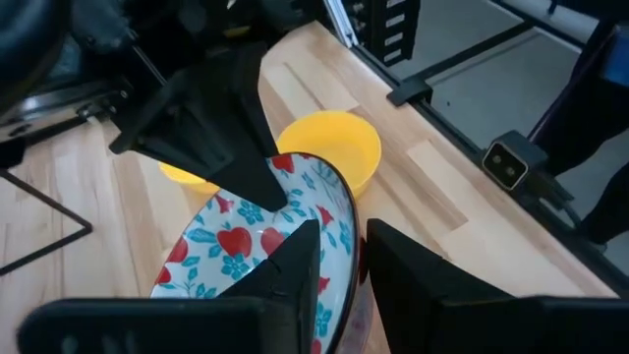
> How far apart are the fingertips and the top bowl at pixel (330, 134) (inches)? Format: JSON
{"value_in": 11.7}
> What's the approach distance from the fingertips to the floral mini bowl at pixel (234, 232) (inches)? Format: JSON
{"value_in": 2.1}
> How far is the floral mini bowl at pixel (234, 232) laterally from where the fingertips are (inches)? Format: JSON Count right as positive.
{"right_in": -2.1}
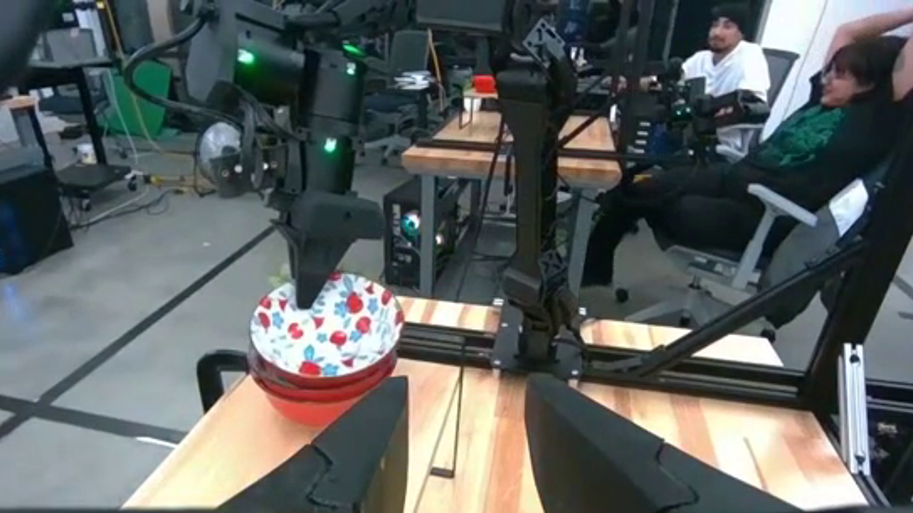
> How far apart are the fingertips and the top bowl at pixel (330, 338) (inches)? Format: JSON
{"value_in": 14.7}
